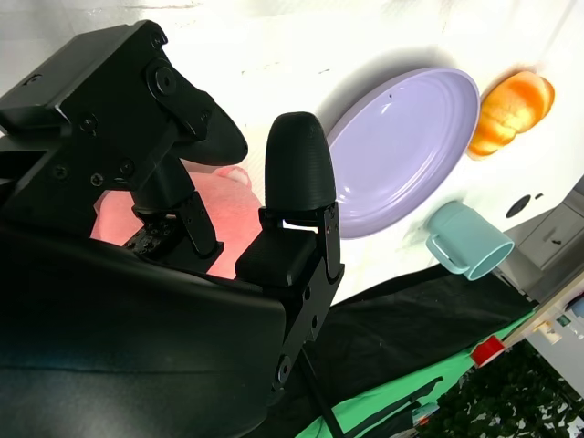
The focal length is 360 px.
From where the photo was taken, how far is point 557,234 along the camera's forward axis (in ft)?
5.608

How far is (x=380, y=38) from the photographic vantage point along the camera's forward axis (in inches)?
10.84

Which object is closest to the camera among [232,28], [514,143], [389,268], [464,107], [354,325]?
[232,28]

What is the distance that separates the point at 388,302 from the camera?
3.064ft

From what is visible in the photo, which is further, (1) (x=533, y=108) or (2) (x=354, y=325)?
(2) (x=354, y=325)

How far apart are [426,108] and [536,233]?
182.0 cm

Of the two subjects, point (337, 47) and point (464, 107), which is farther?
point (464, 107)

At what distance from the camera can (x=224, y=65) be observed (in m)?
0.232

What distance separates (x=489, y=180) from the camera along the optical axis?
538 mm

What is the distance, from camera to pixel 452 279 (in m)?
1.035

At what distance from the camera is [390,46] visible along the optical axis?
28.4cm

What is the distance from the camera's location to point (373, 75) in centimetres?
29.7

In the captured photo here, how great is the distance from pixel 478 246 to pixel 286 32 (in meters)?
0.376

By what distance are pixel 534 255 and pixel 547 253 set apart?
0.223 ft

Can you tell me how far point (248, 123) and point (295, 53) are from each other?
0.060m

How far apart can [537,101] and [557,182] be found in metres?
0.432

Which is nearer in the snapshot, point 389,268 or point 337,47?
point 337,47

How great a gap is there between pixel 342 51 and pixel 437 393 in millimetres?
1316

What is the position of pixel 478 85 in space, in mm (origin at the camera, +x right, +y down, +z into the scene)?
(190, -141, 368)

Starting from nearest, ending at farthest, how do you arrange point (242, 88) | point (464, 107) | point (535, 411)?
1. point (242, 88)
2. point (464, 107)
3. point (535, 411)

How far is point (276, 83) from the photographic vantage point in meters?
0.259

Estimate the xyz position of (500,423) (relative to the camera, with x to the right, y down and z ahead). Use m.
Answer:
(2.018, 1.982, 3.483)

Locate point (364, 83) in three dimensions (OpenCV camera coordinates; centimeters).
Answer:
(5.8, -11.5, 29.8)
